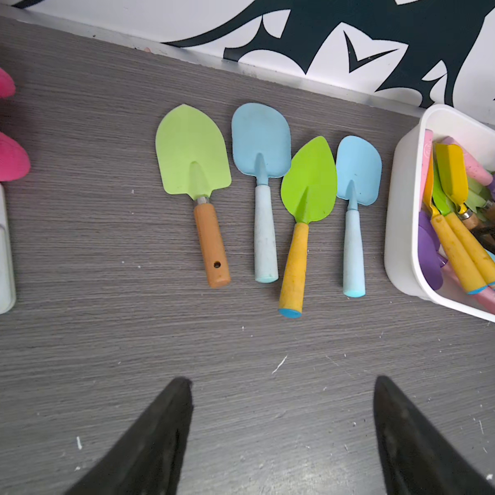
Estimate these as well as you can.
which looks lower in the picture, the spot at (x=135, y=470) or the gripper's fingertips The spot at (x=135, y=470)
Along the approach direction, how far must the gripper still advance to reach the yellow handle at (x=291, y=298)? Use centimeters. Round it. Roughly 17 centimeters
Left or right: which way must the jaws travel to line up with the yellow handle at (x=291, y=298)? Right
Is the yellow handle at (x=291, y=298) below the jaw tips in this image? No
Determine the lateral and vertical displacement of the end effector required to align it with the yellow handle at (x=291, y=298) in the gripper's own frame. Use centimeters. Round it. Right: 2 centimeters / down: 9 centimeters
